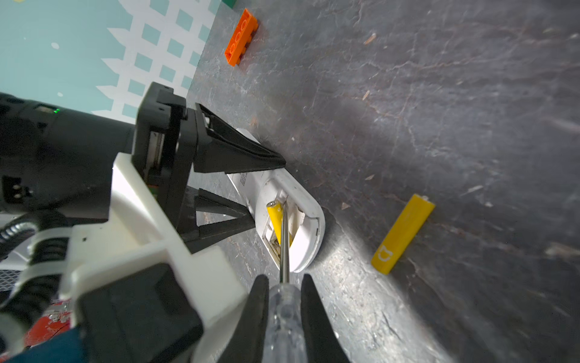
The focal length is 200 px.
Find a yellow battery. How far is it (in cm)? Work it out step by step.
Location: (414, 216)
Edge pixels: (377, 269), (425, 198)
Size in pixels = √((425 - 377)² + (269 - 198)²) = 86 px
Physical size ≈ 4.2 cm
Depth = focal length · physical size / size in pixels = 200 · 4.2 / 86 = 9.8 cm
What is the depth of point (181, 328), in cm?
6.2
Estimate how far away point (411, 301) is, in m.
0.10
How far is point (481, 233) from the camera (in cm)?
8.9
